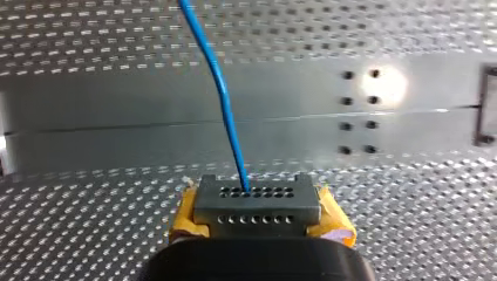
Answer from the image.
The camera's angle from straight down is 11°.
